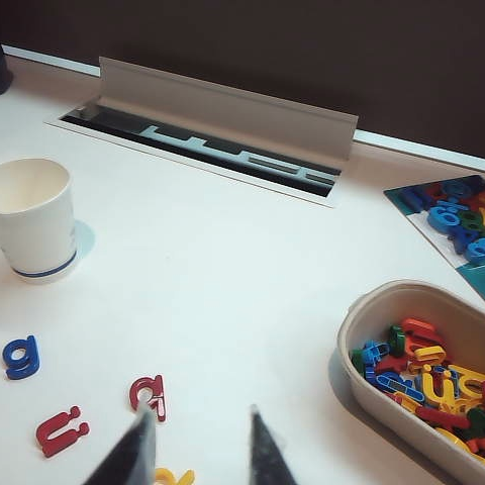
Tell me the along-axis distance from the gripper's tips to the beige oblong tray located at [358, 340]. I need it in centimetres. A rough figure will do. Write numbers in words. eighteen centimetres
Should you shift left or right to be lined up with the beige oblong tray located at [358, 340]? right
